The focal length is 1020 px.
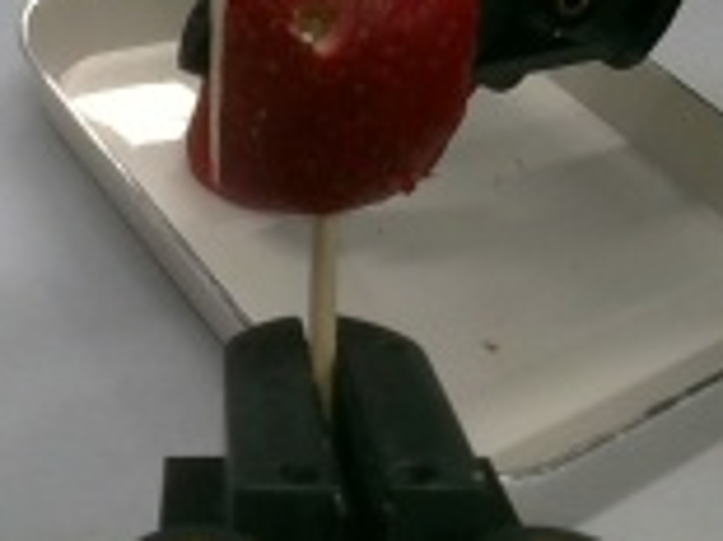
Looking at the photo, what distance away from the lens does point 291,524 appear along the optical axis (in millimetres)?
75

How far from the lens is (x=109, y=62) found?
23.3cm

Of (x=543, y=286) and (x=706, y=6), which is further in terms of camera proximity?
(x=706, y=6)

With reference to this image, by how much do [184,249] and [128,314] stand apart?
0.020 m

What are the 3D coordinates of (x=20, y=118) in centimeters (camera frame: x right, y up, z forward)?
(-7.4, 3.3, 21.4)

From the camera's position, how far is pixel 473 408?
187 mm

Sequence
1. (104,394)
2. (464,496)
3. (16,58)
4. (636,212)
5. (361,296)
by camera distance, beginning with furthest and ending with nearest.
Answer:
(636,212) → (16,58) → (361,296) → (104,394) → (464,496)

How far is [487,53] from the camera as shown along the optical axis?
0.182 metres

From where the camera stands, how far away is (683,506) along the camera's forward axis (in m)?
0.189

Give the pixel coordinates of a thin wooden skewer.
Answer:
[319,282]

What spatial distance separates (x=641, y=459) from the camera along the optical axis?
0.194 metres

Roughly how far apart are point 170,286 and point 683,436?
10.2cm

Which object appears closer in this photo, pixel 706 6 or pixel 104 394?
pixel 104 394

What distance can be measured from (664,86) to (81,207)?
15.0cm

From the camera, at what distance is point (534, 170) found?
0.822 feet

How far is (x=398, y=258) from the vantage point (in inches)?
8.33

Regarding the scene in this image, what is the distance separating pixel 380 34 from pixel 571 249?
166 mm

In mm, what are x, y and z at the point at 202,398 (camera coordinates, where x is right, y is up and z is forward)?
(-28, -22, 173)
